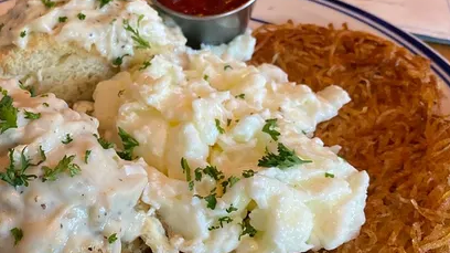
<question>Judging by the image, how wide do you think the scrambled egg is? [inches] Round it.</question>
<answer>Around 3 inches.</answer>
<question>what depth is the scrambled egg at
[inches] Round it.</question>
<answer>Around 16 inches.</answer>
